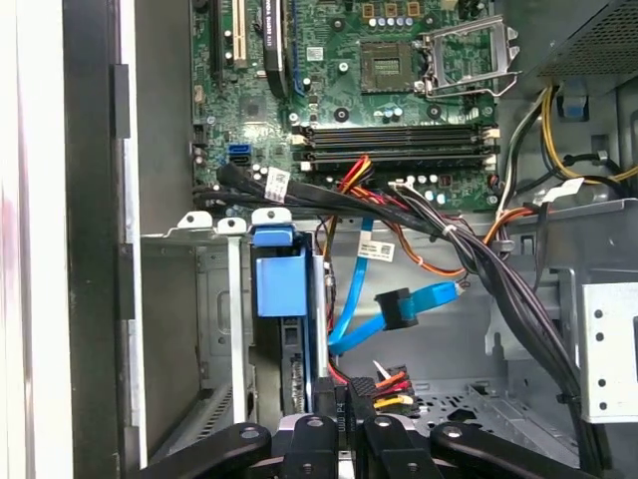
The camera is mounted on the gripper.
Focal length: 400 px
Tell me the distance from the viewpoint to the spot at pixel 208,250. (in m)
Maybe 0.329 m.
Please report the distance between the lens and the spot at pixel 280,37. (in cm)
The spot at pixel 280,37 sits about 25.0 cm away.
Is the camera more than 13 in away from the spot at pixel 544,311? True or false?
false
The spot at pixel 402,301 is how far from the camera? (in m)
It's about 0.220 m away.
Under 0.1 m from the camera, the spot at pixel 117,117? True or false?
false
